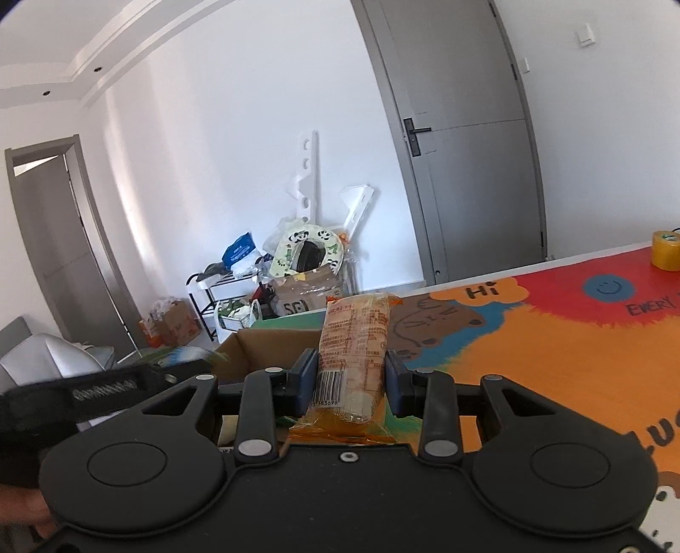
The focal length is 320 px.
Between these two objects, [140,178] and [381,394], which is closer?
[381,394]

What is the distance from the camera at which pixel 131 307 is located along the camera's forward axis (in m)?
2.29

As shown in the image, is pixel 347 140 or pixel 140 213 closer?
pixel 347 140

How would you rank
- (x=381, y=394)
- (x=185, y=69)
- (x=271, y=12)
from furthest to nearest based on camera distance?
(x=185, y=69) → (x=271, y=12) → (x=381, y=394)

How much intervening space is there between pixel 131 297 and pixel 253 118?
6.004ft

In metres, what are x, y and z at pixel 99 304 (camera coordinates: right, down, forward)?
(-2.175, 0.204, 2.135)

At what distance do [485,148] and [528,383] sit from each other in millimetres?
1757

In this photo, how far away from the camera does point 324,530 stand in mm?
37

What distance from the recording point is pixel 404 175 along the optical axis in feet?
5.91

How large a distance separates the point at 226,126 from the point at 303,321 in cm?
178.3

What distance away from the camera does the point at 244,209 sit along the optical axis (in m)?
2.02

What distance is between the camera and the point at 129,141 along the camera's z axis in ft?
6.23

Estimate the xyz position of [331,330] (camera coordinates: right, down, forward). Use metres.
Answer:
(-0.008, 0.023, 0.148)

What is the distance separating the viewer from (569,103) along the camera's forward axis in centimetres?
103.5

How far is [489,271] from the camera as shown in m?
1.97

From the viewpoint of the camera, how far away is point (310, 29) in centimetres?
149.0

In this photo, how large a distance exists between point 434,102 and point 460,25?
1.902 ft
